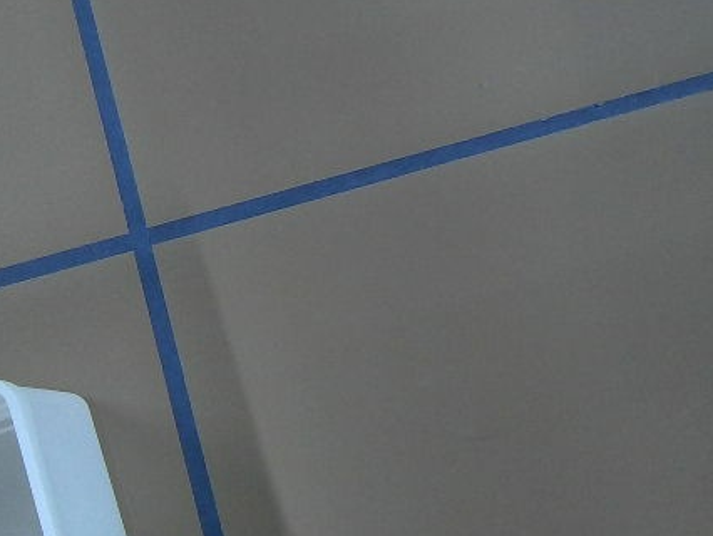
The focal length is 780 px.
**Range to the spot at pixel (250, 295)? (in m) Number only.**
0.423

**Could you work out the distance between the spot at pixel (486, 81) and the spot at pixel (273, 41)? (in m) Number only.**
0.122

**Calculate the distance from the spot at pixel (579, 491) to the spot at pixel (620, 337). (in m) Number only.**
0.084

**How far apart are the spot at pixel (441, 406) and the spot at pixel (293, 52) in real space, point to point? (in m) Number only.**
0.212

